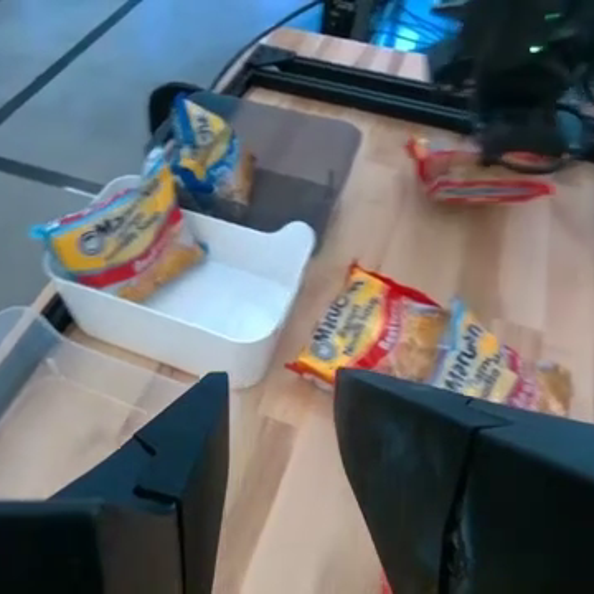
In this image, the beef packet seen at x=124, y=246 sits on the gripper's left.
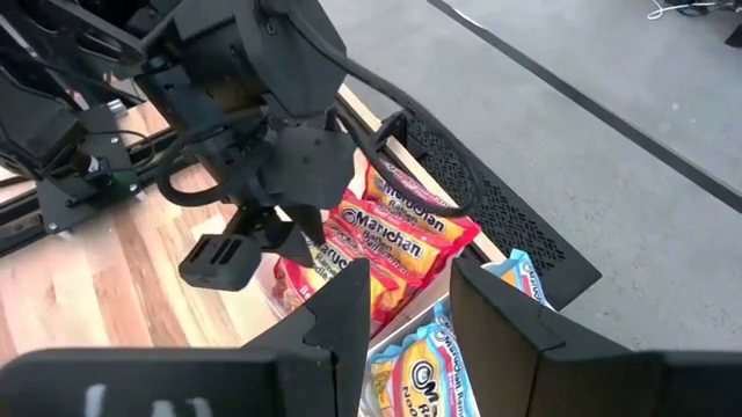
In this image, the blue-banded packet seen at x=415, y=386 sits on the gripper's right.
